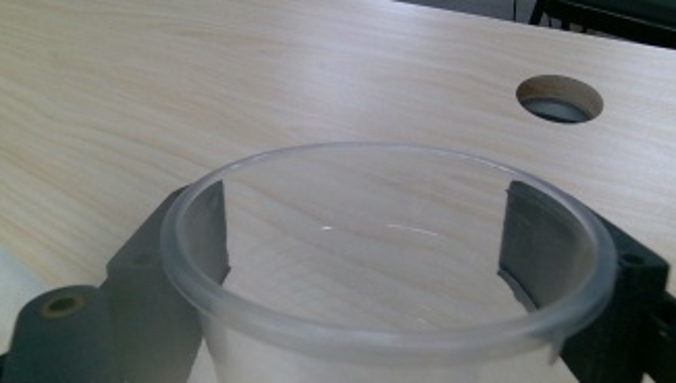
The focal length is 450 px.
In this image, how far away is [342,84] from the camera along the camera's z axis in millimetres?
306

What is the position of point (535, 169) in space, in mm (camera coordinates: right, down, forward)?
(105, -12, 242)

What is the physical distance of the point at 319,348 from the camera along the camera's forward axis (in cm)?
6.5

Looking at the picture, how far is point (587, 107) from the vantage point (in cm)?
29.2

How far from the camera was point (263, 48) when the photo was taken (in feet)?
1.134

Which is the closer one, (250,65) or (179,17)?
(250,65)

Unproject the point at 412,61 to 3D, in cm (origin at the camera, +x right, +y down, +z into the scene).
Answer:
(5.3, -9.2, 32.1)

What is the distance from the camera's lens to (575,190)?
0.232 m

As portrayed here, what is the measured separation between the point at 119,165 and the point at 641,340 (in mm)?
263

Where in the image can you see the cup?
(385, 246)

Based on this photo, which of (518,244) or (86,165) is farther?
(86,165)

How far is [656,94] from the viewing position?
0.279m

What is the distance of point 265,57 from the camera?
0.337 metres

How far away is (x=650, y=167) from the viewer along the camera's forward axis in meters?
0.239

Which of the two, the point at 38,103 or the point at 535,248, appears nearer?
the point at 535,248

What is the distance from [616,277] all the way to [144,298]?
0.080 m

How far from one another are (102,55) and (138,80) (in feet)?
0.190

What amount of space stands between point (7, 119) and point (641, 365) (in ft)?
1.213
